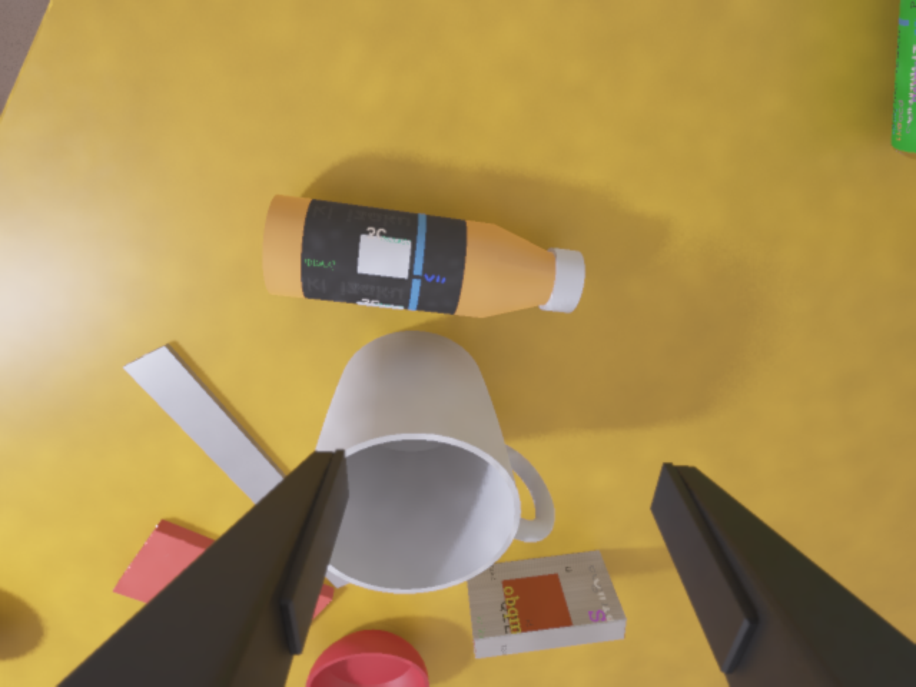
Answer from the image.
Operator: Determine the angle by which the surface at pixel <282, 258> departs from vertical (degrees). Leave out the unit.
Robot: 85
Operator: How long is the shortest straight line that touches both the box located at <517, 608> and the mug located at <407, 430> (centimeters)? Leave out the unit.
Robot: 11
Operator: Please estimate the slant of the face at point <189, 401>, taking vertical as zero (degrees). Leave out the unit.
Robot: 90
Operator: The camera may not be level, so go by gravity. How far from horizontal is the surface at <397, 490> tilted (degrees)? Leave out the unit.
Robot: 87
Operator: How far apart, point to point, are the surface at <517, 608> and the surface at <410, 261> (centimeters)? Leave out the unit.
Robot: 25
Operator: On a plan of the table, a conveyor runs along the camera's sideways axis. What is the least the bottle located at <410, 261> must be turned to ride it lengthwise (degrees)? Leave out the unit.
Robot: 9
